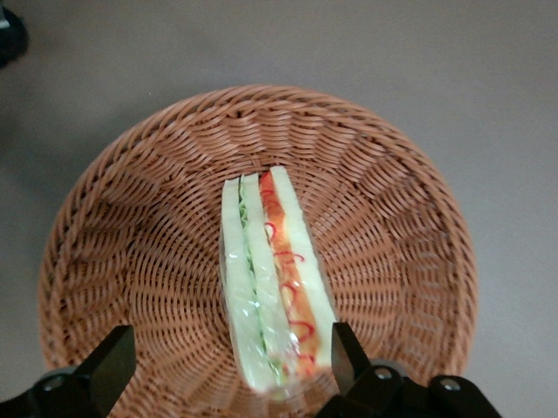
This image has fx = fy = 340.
From the viewpoint of this photo, the sandwich at (275, 279) is 0.176 metres away.
The image puts the basket at (132, 236) at a depth of 0.253 metres.
In this image, the depth of point (306, 401) is roughly 0.274 metres.
